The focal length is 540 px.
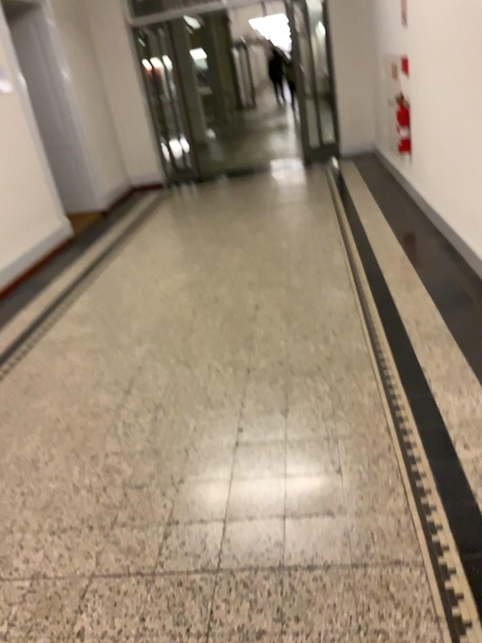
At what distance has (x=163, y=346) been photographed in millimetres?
3061

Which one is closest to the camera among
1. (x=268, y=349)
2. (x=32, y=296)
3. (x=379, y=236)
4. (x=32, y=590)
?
(x=32, y=590)

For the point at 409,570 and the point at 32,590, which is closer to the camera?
the point at 409,570

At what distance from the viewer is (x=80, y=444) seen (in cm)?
232

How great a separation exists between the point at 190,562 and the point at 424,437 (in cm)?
97

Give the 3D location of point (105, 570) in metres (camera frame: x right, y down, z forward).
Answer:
(-0.42, 0.80, 1.69)

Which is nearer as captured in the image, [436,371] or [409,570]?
[409,570]

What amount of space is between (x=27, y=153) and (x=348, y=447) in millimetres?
4297

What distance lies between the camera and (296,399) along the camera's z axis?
2.36m

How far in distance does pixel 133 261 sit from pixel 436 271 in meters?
2.34

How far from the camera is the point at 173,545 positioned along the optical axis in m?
1.70

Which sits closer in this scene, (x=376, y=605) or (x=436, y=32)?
(x=376, y=605)

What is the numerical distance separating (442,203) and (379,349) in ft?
5.75

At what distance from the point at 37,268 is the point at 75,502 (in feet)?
11.2

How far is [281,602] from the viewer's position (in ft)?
4.87

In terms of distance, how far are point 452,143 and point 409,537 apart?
2.68 m

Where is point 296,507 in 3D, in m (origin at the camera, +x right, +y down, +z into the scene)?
(0.19, 0.64, 1.77)

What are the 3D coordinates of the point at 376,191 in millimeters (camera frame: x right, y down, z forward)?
(1257, -1135, 4949)

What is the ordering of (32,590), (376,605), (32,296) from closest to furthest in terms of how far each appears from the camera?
(376,605) < (32,590) < (32,296)

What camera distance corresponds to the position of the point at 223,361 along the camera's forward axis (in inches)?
109

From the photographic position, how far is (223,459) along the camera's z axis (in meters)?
2.05

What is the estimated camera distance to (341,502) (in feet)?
5.78

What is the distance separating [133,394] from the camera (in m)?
2.63
